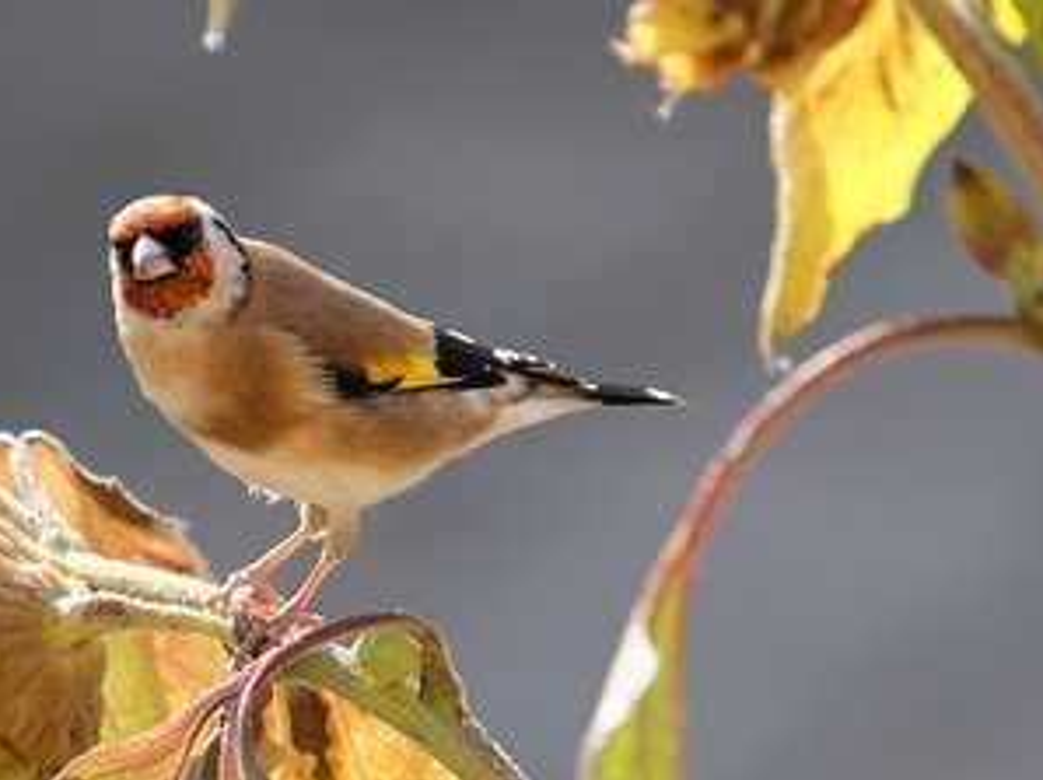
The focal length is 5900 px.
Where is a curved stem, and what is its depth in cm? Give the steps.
Pixel: (796, 403)
Opposite edges: (645, 585), (1002, 316)
Span in pixels = √((1002 - 645)² + (585 - 316)²) = 447 px
Physical span ≈ 7.4 cm
Distance = focal length · physical span / span in pixels = 5900 · 7.4 / 447 = 97.7 cm
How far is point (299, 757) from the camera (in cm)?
126.3
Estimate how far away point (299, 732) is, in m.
1.263
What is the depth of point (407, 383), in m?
1.949
